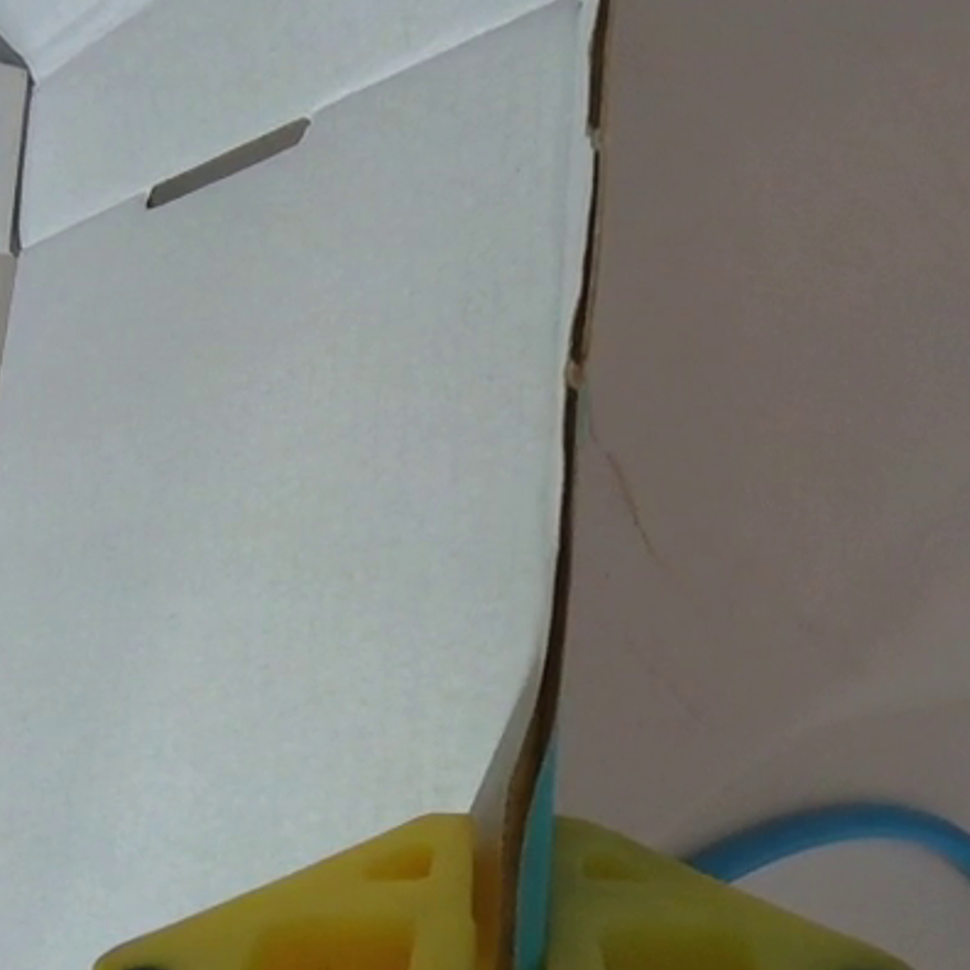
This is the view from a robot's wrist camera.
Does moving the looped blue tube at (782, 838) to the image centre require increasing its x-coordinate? No.
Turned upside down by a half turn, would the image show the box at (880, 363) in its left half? Yes.
